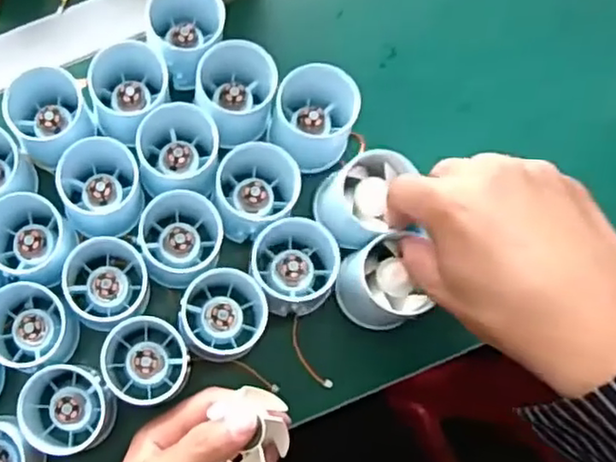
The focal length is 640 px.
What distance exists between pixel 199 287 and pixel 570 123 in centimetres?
30.6

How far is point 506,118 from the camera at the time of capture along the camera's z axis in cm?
52.1

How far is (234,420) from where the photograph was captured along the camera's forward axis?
334 mm

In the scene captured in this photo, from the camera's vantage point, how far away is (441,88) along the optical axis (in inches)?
20.34

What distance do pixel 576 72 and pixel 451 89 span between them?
0.297 ft

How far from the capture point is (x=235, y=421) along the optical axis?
334 millimetres

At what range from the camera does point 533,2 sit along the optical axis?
516 mm

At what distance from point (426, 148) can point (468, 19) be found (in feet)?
0.318

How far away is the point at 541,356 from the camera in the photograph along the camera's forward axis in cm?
30.8

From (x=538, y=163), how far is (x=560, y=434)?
5.03 inches

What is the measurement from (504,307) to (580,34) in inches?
11.69

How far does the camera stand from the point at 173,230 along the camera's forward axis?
408 mm

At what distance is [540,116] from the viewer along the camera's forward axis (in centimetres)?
52.7

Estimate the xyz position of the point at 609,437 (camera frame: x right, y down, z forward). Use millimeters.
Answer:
(125, 91, 308)

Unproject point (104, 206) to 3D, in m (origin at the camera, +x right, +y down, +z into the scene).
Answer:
(-0.137, -0.016, 0.409)

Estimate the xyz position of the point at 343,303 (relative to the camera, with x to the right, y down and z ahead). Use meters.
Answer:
(0.019, 0.049, 0.433)

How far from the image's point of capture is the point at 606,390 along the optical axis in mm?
297
